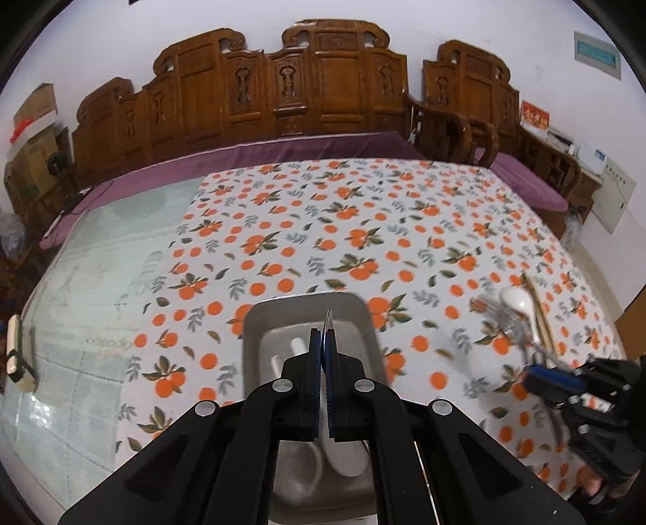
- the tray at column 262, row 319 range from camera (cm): 25.5
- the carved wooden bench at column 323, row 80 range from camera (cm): 93.1
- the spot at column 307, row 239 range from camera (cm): 38.3
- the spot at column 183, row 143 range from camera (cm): 103.0
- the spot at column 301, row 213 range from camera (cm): 43.2
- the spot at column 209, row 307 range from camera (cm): 30.2
